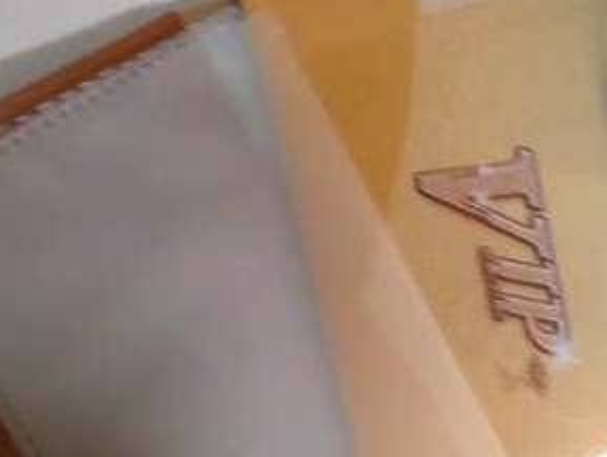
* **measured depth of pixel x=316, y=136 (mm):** 109
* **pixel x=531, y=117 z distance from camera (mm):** 109
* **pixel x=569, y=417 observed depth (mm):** 114
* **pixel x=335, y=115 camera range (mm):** 109
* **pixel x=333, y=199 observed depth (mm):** 110
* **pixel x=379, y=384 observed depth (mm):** 110
